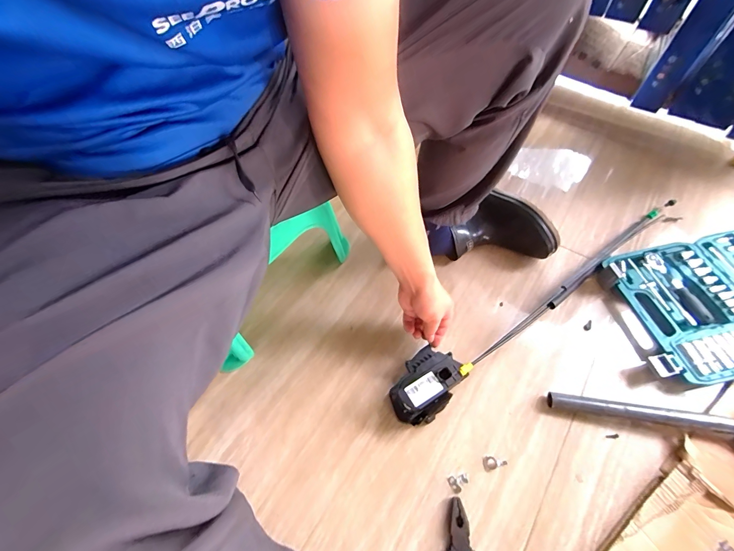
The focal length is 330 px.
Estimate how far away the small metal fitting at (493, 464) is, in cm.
50.3
